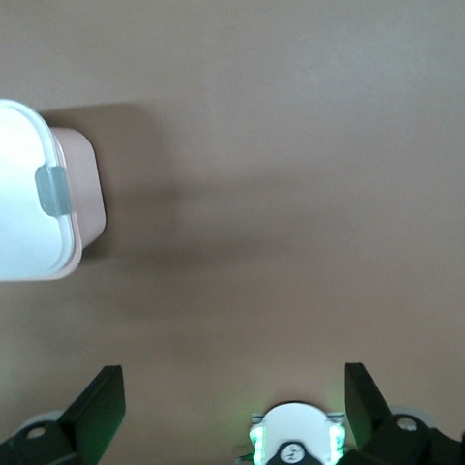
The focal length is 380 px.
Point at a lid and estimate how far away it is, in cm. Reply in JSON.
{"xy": [11, 232], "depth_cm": 51.6}
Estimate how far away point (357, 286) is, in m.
0.662
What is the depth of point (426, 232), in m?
0.621
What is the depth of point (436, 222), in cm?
61.4
